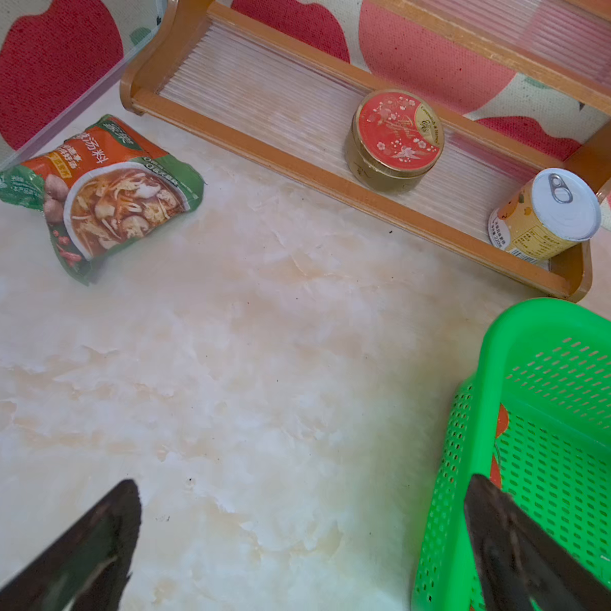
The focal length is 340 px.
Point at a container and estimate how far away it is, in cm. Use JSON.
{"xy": [393, 143], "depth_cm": 34.8}
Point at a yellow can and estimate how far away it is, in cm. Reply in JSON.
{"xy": [553, 215], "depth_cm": 32.4}
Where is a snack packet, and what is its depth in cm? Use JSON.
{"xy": [108, 187], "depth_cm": 29.3}
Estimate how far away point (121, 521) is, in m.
0.085
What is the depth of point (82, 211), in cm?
27.9
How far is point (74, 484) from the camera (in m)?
0.228
